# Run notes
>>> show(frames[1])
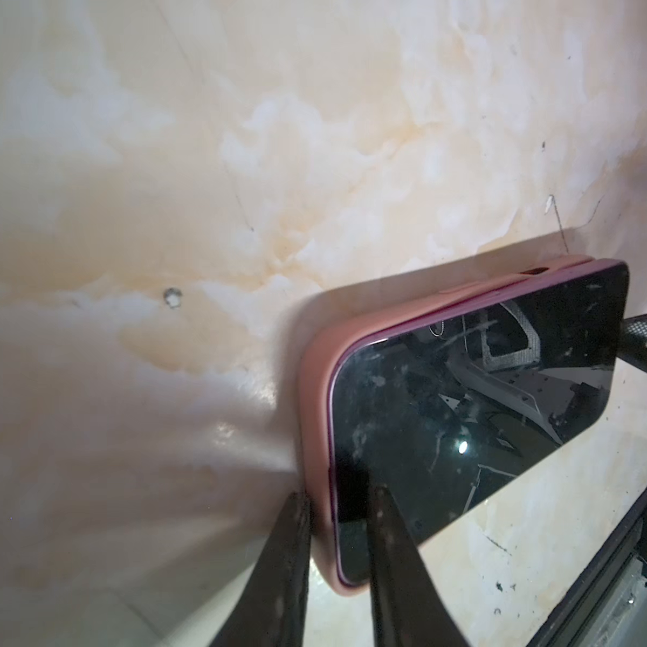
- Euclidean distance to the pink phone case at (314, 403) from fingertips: 3.2 centimeters
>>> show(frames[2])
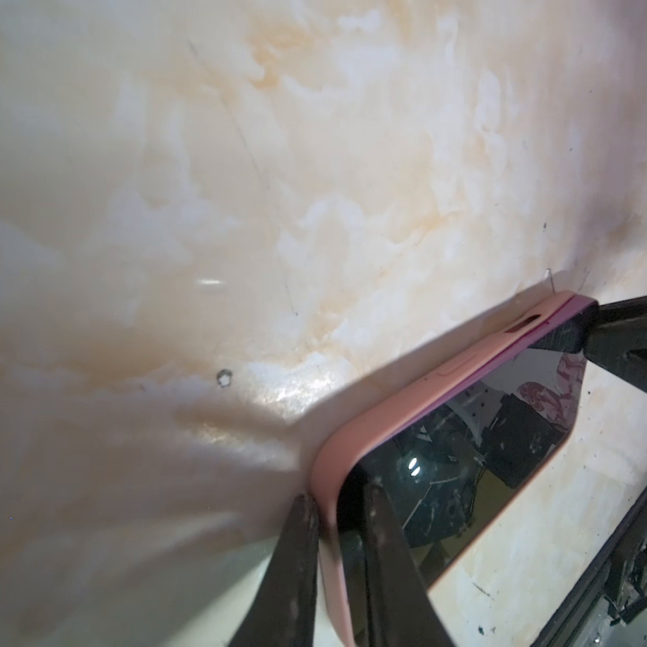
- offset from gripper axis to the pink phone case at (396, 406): right by 1.8 centimeters; up by 1.8 centimeters
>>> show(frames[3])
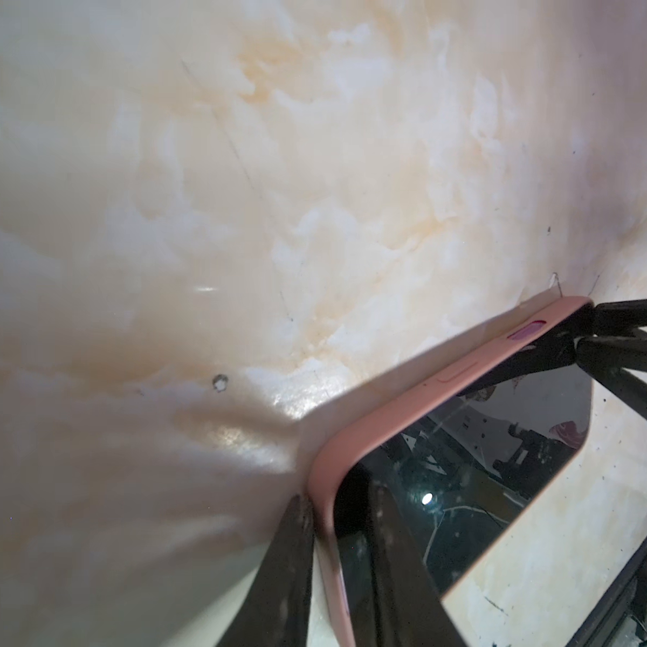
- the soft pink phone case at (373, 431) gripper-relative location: right by 1.1 centimeters; up by 1.6 centimeters; forward by 1.2 centimeters
